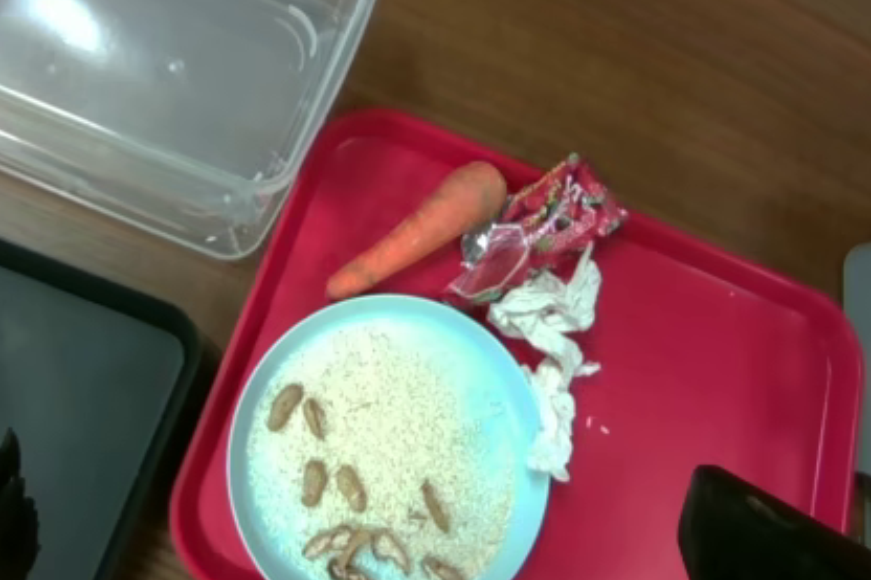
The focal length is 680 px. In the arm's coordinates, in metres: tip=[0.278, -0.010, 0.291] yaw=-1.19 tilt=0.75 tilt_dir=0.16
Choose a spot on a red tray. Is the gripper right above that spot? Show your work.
Red tray: at (725, 388)
Spot straight below the gripper: (247, 462)
Gap right in the image ≈ 0.315 m
Gap up in the image ≈ 0.047 m
Image right, in the arm's axes = (cos(yaw), sin(yaw)) = (cos(-1.19), sin(-1.19)) = (0.372, -0.928)
Image up, in the arm's axes = (-sin(yaw), cos(yaw)) = (0.928, 0.372)
Move = gap right × image right + gap up × image up = 0.315 × (0.372, -0.928) + 0.047 × (0.928, 0.372) = (0.161, -0.275) m
New position = tip + move = (0.278, -0.010) + (0.161, -0.275) = (0.439, -0.285) m
Length of the move = √(0.161² + (-0.275)²) = 0.319 m
Lined up (within 0.02 m)? 0.319 ≥ 0.02, so no
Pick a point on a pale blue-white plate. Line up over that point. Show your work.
Pale blue-white plate: at (461, 336)
Spot straight below the gripper: (247, 462)
Gap right in the image ≈ 0.123 m
Gap up in the image ≈ 0.073 m
Image right, in the arm's axes = (cos(yaw), sin(yaw)) = (cos(-1.19), sin(-1.19)) = (0.372, -0.928)
Image up, in the arm's axes = (-sin(yaw), cos(yaw)) = (0.928, 0.372)
Move = gap right × image right + gap up × image up = 0.123 × (0.372, -0.928) + 0.073 × (0.928, 0.372) = (0.113, -0.087) m
New position = tip + move = (0.278, -0.010) + (0.113, -0.087) = (0.391, -0.097) m
Length of the move = √(0.113² + (-0.087)²) = 0.143 m
Lined up already (within 0.02 m)? 0.143 ≥ 0.02, so no
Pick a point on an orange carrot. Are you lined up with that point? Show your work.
Orange carrot: at (465, 199)
Spot straight below the gripper: (247, 462)
Gap right in the image ≈ 0.123 m
Gap up in the image ≈ 0.153 m
Image right, in the arm's axes = (cos(yaw), sin(yaw)) = (cos(-1.19), sin(-1.19)) = (0.372, -0.928)
Image up, in the arm's axes = (-sin(yaw), cos(yaw)) = (0.928, 0.372)
Move = gap right × image right + gap up × image up = 0.123 × (0.372, -0.928) + 0.153 × (0.928, 0.372) = (0.188, -0.057) m
New position = tip + move = (0.278, -0.010) + (0.188, -0.057) = (0.466, -0.067) m
Length of the move = √(0.188² + (-0.057)²) = 0.196 m
Lined up (within 0.02 m)? 0.196 ≥ 0.02, so no
